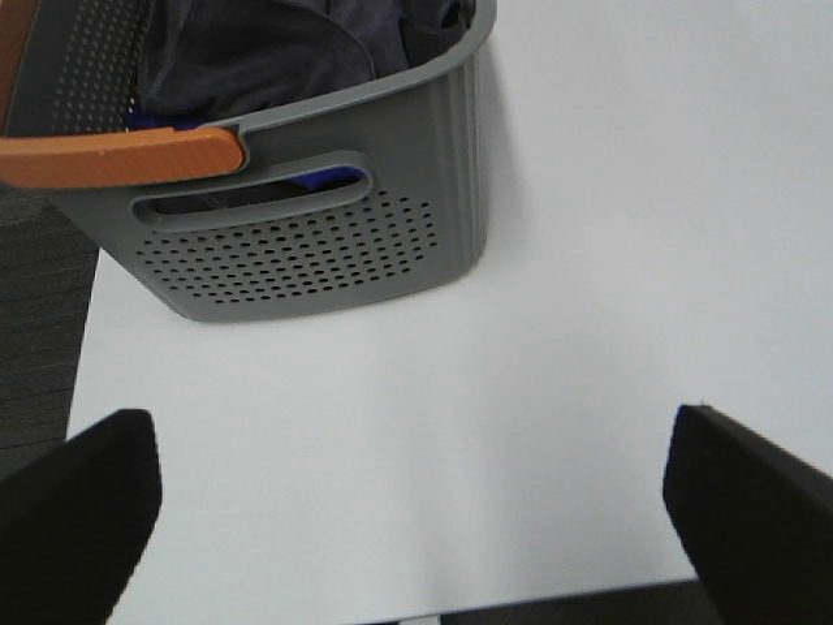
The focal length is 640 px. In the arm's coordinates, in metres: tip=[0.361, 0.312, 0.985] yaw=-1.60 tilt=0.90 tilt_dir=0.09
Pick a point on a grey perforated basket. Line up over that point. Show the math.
Grey perforated basket: pixel (326, 254)
Where the gripper would land: (477, 589)
Error right in the image ≈ -0.075 m
Error up in the image ≈ 0.170 m
Image right, in the arm's axes = (cos(yaw), sin(yaw)) = (cos(-1.60), sin(-1.60)) = (-0.029, -1.000)
Image up, in the arm's axes = (-sin(yaw), cos(yaw)) = (1.000, -0.029)
Move = error right × image right + error up × image up = -0.075 × (-0.029, -1.000) + 0.170 × (1.000, -0.029) = (0.172, 0.070) m
Goal = tip + move = (0.361, 0.312) + (0.172, 0.070) = (0.533, 0.382) m
Distance to move = √(0.172² + 0.070²) = 0.186 m
Lined up to begin with (within 0.02 m)? 0.186 ≥ 0.02, so no
